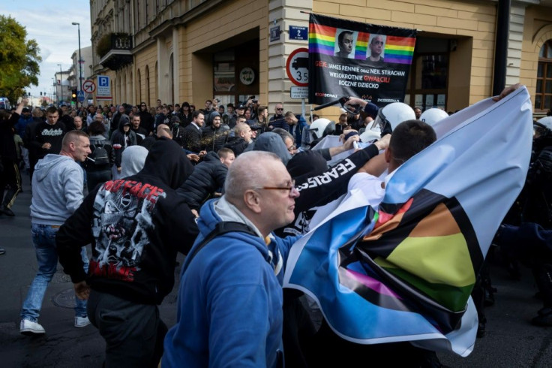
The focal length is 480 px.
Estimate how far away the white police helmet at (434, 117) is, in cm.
464.1
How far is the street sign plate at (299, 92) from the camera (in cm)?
1023.4
